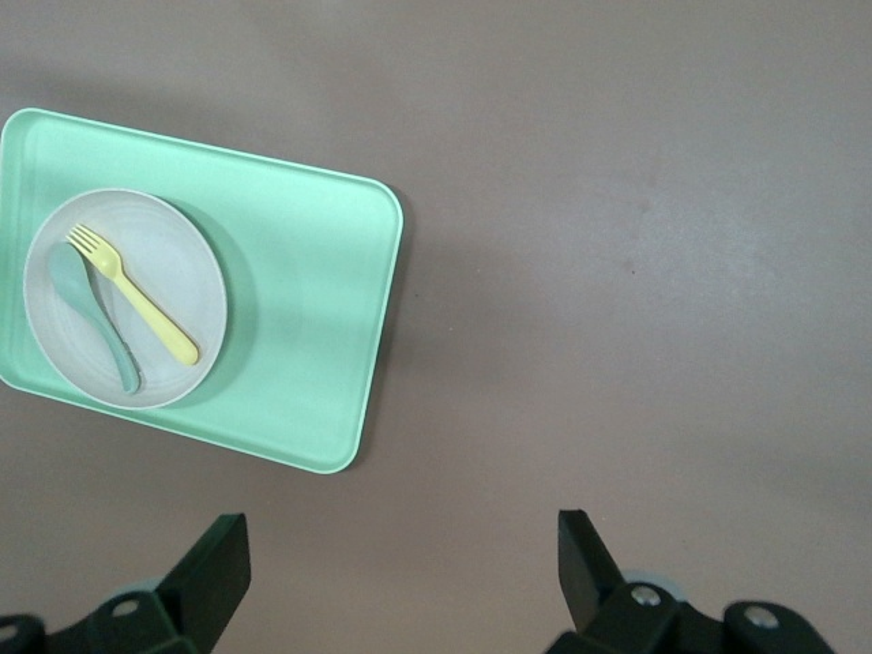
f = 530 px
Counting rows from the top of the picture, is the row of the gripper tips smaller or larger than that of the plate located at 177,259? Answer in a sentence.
The row number is larger for the gripper tips.
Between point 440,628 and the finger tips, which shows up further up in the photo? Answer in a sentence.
In the photo, the finger tips appear further up.
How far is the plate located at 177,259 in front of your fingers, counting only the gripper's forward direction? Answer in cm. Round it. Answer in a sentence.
The along-axis distance from the fingertips to the plate located at 177,259 works out to 33 centimeters.
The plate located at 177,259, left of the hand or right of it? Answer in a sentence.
With respect to the fingers, the plate located at 177,259 is located on the left.
